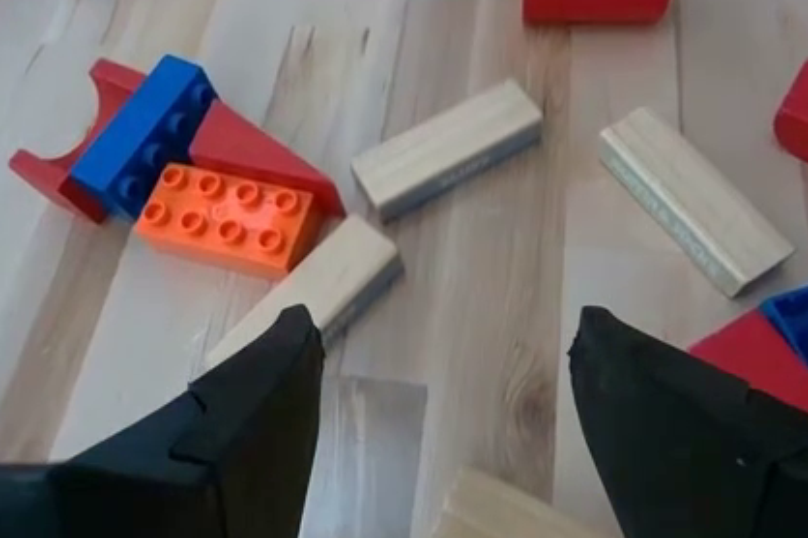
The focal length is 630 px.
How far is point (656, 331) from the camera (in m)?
0.218
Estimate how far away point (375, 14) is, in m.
0.301
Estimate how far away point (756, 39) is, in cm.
26.8
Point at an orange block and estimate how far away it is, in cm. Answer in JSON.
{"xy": [227, 217], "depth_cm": 23.6}
